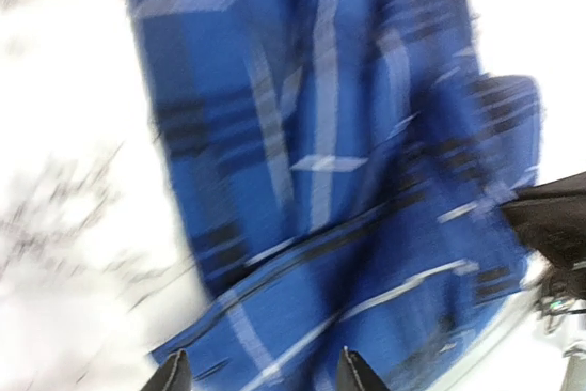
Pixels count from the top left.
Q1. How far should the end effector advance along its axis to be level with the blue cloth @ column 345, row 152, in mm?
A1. I'd say 107 mm.

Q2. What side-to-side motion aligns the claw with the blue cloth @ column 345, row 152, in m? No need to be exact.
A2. 0.04 m right, roughly.

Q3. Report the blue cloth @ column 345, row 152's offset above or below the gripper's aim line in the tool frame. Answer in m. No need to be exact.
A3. You'd move 0.03 m up.

